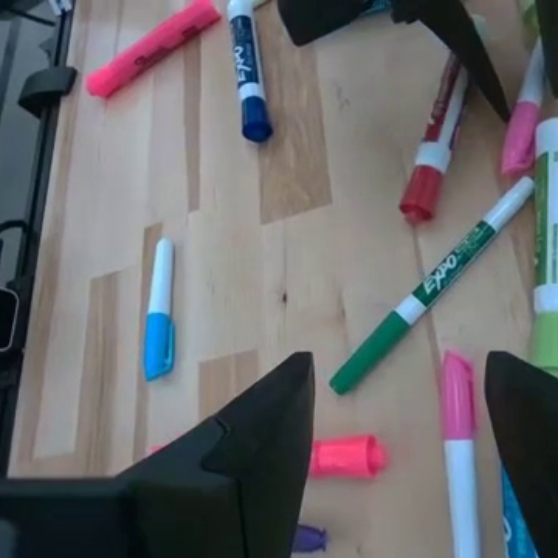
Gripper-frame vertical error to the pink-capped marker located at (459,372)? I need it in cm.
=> Shift 5.6 cm down.
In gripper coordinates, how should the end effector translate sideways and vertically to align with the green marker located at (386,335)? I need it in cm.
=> Go 0.5 cm to the right and 4.9 cm down.
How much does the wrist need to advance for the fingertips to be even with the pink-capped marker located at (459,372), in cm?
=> Something like 9.3 cm.
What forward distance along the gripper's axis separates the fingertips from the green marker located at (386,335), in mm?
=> About 114 mm along the axis.
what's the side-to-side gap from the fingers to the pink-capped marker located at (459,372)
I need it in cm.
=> Approximately 3.5 cm to the right.
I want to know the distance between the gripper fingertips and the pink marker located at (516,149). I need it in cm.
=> 16.7 cm from the fingertips.
